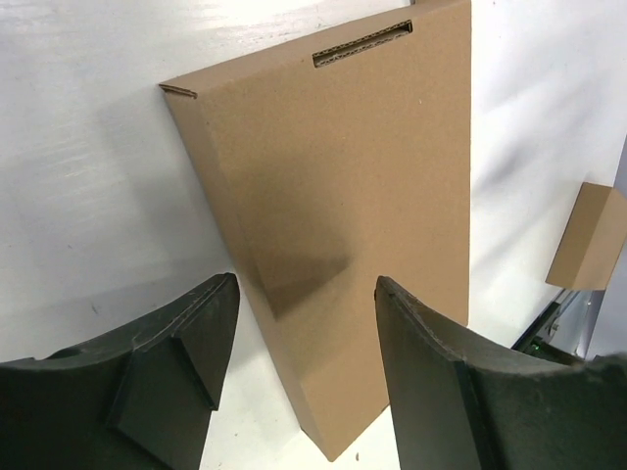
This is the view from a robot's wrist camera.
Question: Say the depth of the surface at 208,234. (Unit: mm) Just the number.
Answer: 153

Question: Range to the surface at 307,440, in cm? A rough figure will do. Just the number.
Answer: 24

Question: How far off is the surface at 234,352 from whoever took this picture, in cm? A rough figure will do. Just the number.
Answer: 18

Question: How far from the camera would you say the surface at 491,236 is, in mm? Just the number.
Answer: 334

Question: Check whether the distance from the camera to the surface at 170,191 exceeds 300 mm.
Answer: Nope.

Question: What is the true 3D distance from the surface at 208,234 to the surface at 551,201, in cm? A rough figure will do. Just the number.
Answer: 39

